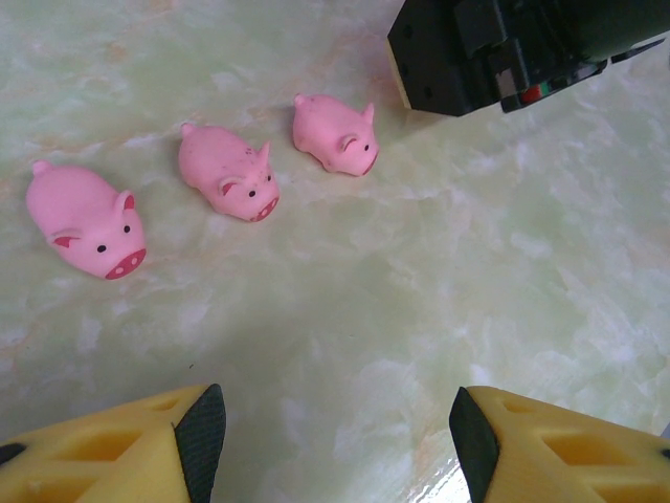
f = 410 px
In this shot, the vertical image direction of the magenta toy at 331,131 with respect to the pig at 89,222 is up.
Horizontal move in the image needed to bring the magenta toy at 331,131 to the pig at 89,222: left.
